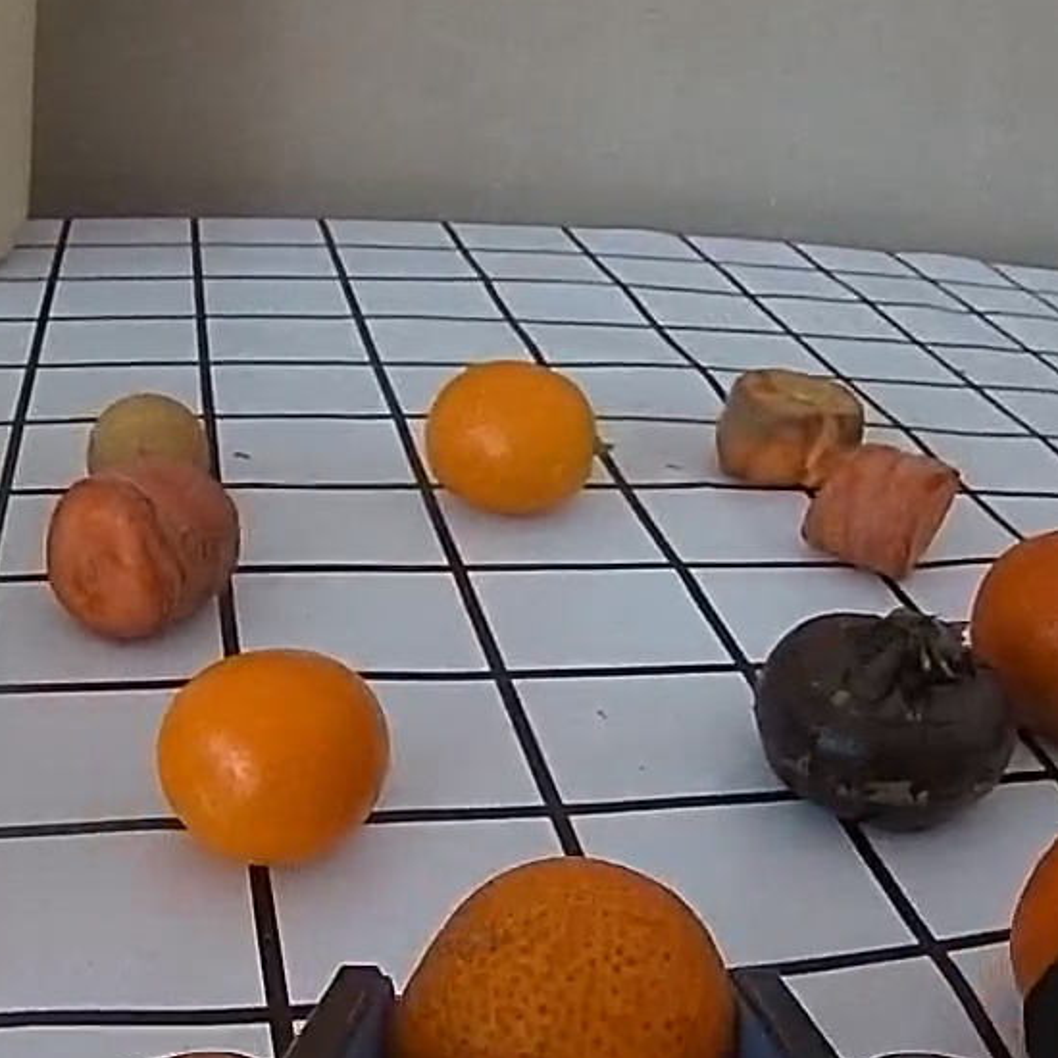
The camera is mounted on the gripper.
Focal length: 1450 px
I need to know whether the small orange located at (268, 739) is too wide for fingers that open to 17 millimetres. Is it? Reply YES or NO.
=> YES
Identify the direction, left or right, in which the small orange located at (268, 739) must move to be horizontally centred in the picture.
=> Right
